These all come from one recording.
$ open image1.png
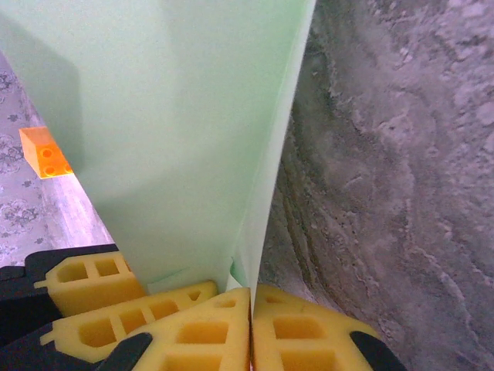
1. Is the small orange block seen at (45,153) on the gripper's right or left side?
From what I can see, left.
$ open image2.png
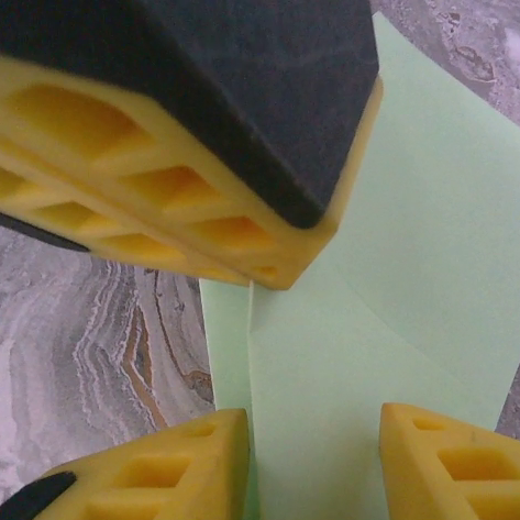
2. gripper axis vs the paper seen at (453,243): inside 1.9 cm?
no
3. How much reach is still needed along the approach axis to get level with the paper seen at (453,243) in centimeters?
About 5.0 cm along the axis.
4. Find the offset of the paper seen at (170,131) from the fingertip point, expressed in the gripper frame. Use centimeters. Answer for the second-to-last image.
That's 2.3 cm left, 5.0 cm up and 1.3 cm forward.
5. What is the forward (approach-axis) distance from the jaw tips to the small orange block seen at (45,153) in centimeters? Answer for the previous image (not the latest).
The small orange block seen at (45,153): 18.4 cm.
